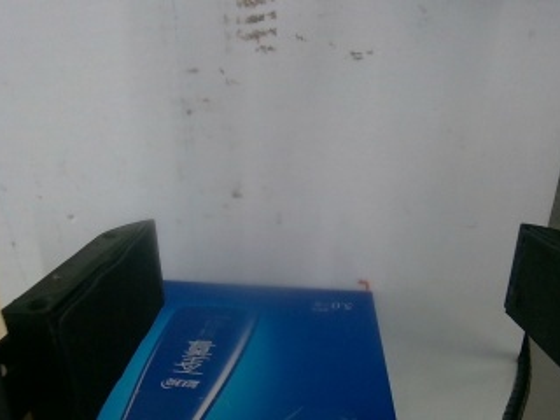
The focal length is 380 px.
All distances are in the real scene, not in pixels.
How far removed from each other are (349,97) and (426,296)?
0.18 m

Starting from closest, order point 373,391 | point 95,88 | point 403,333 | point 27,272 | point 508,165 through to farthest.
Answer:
point 373,391 → point 508,165 → point 95,88 → point 403,333 → point 27,272

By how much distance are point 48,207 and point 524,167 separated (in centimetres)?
40.5

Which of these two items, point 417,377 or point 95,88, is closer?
point 95,88

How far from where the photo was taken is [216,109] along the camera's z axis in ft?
1.00

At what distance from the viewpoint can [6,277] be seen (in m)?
0.38

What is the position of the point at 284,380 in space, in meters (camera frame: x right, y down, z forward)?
(0.003, 0.104, 0.230)

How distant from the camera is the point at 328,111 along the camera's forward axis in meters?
0.29

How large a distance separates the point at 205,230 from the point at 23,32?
21.1cm

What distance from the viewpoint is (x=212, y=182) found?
1.058ft

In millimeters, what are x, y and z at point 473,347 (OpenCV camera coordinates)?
(178, 126, 340)

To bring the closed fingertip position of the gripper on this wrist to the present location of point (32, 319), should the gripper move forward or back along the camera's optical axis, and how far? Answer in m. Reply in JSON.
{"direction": "back", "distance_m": 0.053}

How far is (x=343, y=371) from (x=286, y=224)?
0.429 ft

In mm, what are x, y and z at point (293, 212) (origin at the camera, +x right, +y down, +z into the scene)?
(11, 2, 322)

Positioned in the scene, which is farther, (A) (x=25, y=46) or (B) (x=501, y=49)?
(A) (x=25, y=46)

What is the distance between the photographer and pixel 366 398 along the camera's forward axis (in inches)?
8.47

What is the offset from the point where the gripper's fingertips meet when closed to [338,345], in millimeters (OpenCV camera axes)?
(27, 86, 147)

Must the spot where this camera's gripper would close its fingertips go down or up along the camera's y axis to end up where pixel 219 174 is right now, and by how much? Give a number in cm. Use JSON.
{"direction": "up", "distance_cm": 3.7}

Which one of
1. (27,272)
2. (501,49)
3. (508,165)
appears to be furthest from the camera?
(27,272)

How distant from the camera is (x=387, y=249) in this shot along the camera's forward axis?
1.055 ft

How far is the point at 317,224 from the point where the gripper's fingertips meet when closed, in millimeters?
210

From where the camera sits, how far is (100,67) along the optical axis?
1.003ft

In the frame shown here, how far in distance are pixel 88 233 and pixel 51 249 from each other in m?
0.04

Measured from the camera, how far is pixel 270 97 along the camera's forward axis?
0.972 ft

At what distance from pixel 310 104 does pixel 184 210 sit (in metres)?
0.14

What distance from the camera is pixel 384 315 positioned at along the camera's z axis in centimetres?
34.1

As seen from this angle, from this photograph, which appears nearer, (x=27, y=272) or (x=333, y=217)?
(x=333, y=217)
